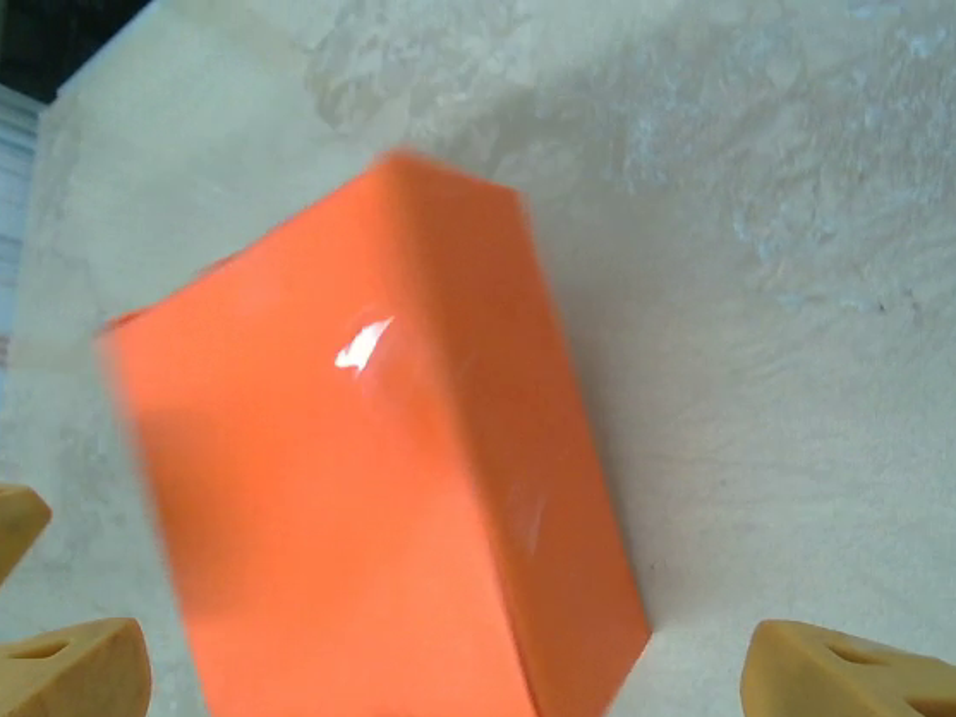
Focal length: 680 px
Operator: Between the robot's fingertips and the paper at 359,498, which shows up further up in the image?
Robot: The paper at 359,498.
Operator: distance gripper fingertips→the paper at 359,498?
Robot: Roughly 91mm.
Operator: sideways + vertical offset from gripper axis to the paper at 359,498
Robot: Left by 23mm / down by 31mm.
